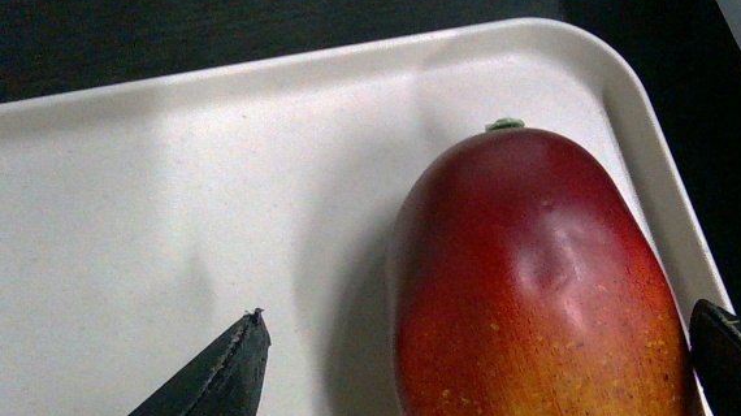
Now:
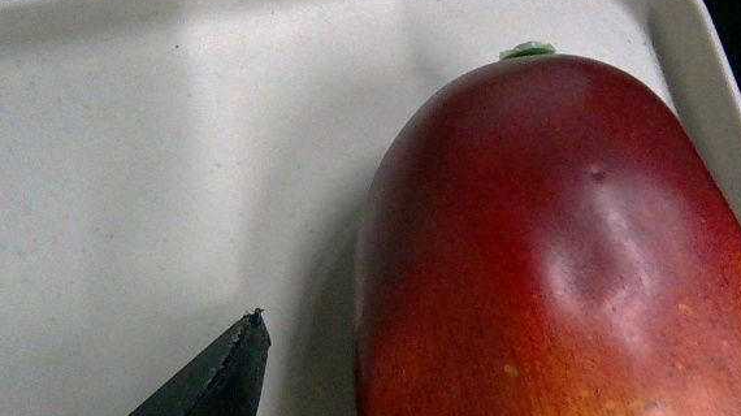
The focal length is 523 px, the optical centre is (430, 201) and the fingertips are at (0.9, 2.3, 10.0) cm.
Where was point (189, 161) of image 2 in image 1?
[253, 203]
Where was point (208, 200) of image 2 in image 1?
[268, 231]
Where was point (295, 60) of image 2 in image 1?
[333, 128]
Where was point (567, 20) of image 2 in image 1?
[541, 95]
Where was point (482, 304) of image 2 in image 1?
[475, 287]
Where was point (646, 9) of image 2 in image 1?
[601, 88]
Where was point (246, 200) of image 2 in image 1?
[297, 231]
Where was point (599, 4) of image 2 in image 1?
[566, 84]
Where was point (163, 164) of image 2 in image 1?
[232, 205]
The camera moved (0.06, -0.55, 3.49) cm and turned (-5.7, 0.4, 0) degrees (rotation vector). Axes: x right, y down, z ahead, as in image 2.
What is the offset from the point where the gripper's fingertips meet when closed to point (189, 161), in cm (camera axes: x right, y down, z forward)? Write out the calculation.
Match in image 1: (253, 203)
Lens distortion: small
With the camera's turn undone = (253, 203) rotated by (5.7, -0.4, 0) degrees = (248, 151)
Shift in x = 248 - 189 = 59 px
Pixels from centre = 248 - 430 = -182 px
Depth = (focal length · move right - pixels from centre · move ahead) / shift = (523 · 0.06 - (-182) · 3.49) / 59 = (31.38 - (-635.18)) / 59 = 666.56 / 59 = 11.3 cm
Right of the camera = (x - centre x) · depth / focal length = (189 - 430) · 11.3 / 523 = -5.2 cm
Down from the camera = (y - centre y) · depth / focal length = (161 - 201) · 11.3 / 523 = -0.9 cm
From the fingertips = (right, down, depth) - fingertips = (-5.2, -0.9, 11.3) - (0.9, 2.3, 10.0) = (-6.1, -3.2, 1.3) cm
Between the fingers? no
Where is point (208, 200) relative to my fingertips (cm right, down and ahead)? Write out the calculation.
Match in image 1: (268, 231)
Lens distortion: small
With the camera's turn undone = (268, 231) rotated by (5.7, -0.4, 0) degrees = (264, 179)
Shift in x = 264 - 208 = 56 px
Pixels from centre = 264 - 430 = -166 px
Depth = (focal length · move right - pixels from centre · move ahead) / shift = (523 · 0.06 - (-166) · 3.49) / 56 = (31.38 - (-579.34)) / 56 = 610.72 / 56 = 10.9 cm
Right of the camera = (x - centre x) · depth / focal length = (208 - 430) · 10.9 / 523 = -4.6 cm
Down from the camera = (y - centre y) · depth / focal length = (200 - 201) · 10.9 / 523 = 0.0 cm
From the fingertips = (right, down, depth) - fingertips = (-4.6, 0.0, 10.9) - (0.9, 2.3, 10.0) = (-5.5, -2.3, 0.9) cm
Between the fingers? no
